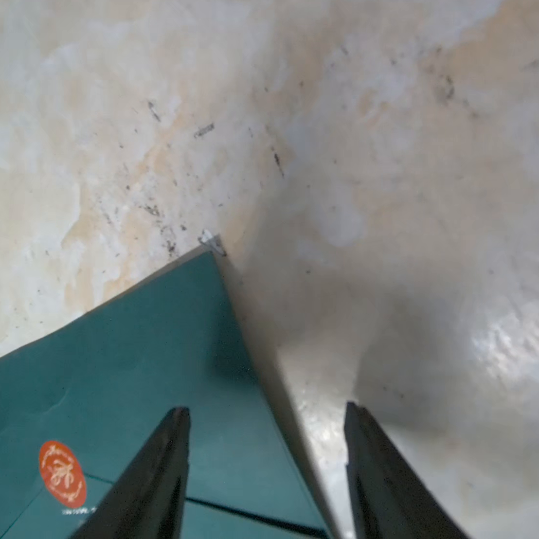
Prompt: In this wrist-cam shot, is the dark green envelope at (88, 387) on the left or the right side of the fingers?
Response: Left.

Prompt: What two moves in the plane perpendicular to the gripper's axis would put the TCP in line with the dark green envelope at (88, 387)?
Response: 7.2 centimetres to the left and 2.6 centimetres down.

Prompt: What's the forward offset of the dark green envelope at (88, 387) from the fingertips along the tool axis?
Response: 3.5 centimetres.

